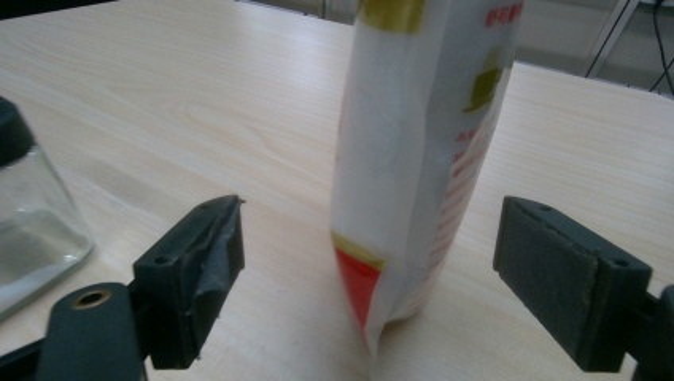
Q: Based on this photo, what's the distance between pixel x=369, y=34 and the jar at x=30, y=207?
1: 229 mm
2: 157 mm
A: 2
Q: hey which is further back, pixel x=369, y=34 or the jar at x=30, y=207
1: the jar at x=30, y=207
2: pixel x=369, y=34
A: 1
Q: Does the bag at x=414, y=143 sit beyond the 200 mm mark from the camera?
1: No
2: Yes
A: 1
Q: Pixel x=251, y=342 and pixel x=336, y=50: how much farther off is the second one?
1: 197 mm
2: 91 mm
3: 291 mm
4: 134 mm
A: 3
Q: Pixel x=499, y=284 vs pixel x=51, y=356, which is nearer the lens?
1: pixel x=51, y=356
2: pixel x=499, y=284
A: 1
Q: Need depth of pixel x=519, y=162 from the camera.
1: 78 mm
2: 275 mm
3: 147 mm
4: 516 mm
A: 2
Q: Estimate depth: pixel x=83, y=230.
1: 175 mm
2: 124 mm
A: 1
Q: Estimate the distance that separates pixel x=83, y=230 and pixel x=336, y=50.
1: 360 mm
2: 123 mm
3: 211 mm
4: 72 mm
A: 1
